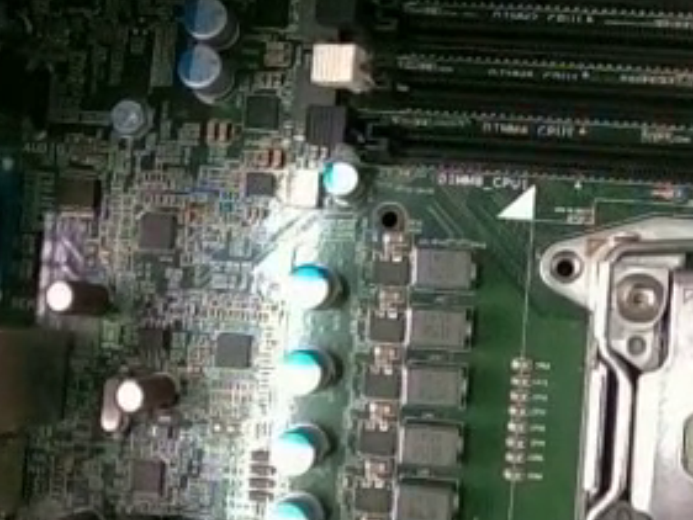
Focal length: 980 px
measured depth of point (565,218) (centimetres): 17.1
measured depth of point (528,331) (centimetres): 17.1
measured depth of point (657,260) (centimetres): 16.7
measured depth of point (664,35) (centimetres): 16.7
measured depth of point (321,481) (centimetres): 17.6
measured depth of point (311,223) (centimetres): 18.0
